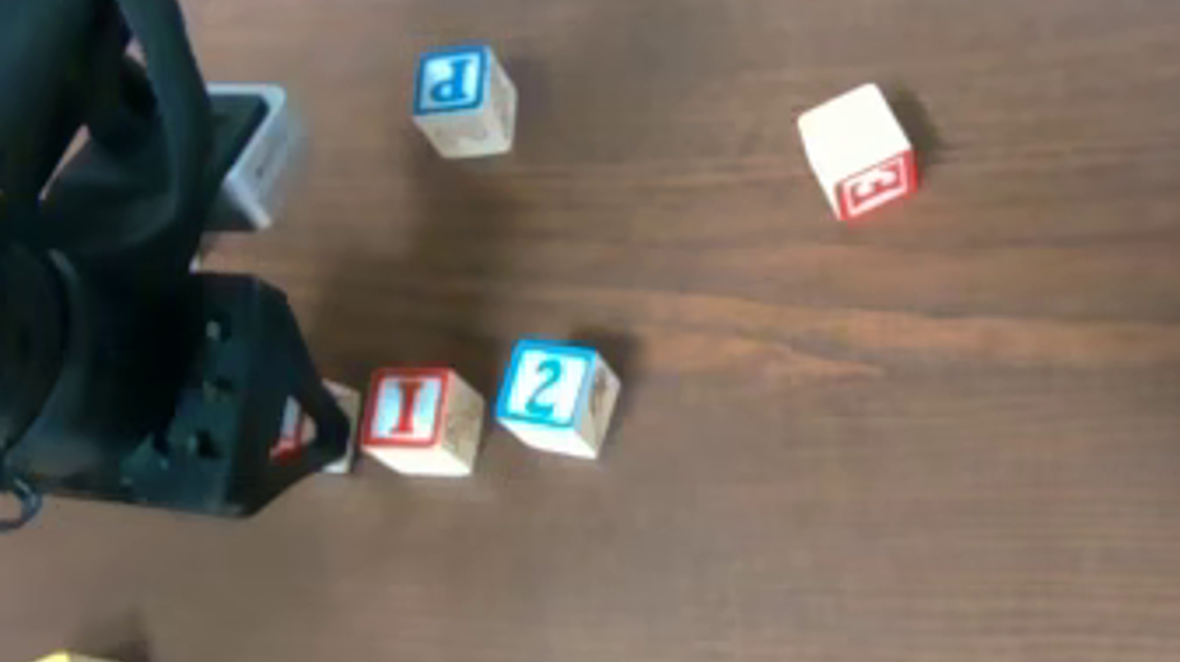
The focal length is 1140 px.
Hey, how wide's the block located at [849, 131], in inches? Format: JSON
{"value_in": 1.3}
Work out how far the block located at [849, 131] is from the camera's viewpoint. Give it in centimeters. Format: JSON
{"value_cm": 39.3}
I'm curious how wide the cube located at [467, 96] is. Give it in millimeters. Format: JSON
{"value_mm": 39}
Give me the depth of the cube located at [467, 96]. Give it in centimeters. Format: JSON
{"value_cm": 42.9}
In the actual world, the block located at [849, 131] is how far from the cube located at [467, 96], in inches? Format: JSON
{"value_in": 5.8}
